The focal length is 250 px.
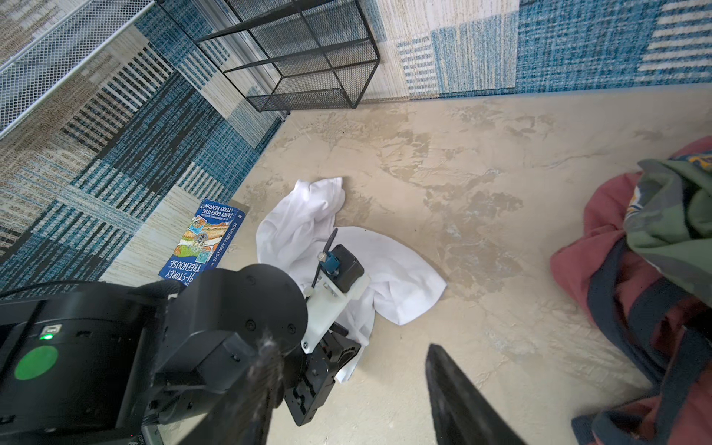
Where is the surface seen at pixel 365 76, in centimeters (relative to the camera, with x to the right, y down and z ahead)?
(2.7, -25.8, 48.4)

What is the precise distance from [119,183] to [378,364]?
2.134 feet

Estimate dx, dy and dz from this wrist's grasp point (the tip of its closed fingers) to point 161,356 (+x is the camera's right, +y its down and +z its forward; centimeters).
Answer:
(-10.2, 1.9, 4.1)

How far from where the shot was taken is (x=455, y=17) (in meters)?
0.391

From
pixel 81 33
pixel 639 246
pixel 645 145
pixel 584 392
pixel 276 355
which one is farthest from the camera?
pixel 81 33

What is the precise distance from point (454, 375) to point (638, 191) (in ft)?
0.861

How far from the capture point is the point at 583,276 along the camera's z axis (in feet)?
0.746

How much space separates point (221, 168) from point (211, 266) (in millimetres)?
297

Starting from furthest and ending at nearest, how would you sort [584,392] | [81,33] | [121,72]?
[121,72] > [81,33] > [584,392]

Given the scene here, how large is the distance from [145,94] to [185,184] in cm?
20.3

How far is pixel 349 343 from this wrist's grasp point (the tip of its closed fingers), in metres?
0.205

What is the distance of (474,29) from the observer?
0.391 meters

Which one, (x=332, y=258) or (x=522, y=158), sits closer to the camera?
(x=332, y=258)

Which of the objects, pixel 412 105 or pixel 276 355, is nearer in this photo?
pixel 276 355

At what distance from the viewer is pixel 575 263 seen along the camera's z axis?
9.16 inches

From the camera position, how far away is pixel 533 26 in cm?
35.3

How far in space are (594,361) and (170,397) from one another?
0.340 meters

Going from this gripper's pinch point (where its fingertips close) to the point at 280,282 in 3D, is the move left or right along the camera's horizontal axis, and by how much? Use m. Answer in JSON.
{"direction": "left", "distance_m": 0.049}

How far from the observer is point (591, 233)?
0.252 meters

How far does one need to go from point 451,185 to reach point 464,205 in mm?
39

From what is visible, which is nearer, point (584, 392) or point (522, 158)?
point (584, 392)

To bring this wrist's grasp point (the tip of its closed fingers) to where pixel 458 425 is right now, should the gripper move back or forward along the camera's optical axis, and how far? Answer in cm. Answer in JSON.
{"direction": "back", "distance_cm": 2.5}

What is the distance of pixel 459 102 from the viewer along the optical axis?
45.5 centimetres

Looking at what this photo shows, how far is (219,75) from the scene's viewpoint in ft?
2.181

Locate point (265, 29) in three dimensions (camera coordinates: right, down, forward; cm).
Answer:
(-20.0, -41.2, 57.9)

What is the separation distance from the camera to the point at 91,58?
461 millimetres

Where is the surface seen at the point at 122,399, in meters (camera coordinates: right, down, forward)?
(-0.132, 0.097, 0.143)
